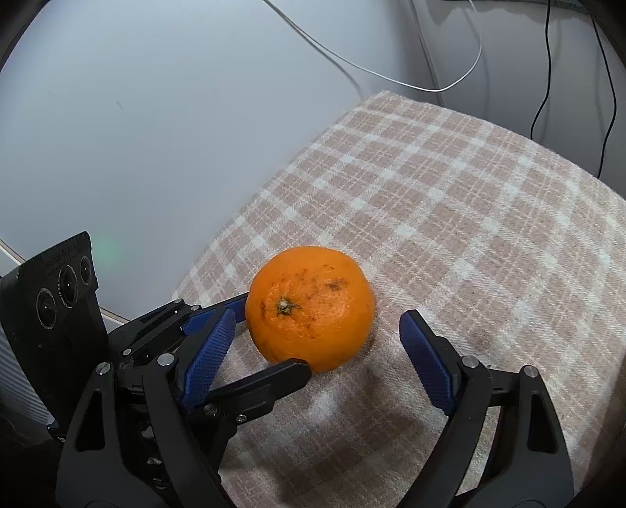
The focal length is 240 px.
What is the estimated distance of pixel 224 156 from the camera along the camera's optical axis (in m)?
0.226

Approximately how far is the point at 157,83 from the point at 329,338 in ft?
0.799

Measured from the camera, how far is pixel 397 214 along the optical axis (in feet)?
0.551

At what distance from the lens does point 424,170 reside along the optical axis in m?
0.176

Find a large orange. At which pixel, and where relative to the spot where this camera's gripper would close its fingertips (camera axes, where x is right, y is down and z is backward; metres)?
[308,308], offset (-0.004, -0.009, 0.024)

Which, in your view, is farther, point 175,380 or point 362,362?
point 362,362

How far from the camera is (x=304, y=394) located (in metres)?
0.130

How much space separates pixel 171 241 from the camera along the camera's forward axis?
0.766 ft

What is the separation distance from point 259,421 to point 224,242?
0.177 metres

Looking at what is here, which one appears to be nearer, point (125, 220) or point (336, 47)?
point (125, 220)

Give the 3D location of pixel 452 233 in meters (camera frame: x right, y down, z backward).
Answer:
(0.091, -0.009, -0.141)

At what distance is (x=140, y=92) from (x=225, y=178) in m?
0.134

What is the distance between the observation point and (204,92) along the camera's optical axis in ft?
0.578

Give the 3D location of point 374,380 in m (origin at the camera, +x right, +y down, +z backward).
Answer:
(0.034, 0.076, -0.119)

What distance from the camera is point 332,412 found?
0.385 ft

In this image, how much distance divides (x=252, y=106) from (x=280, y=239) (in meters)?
0.143

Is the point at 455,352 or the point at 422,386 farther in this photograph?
the point at 422,386

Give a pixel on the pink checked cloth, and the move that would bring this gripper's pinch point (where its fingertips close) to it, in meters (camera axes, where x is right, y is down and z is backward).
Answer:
(469, 215), offset (0.105, -0.058, -0.011)

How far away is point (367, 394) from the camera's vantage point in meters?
0.116
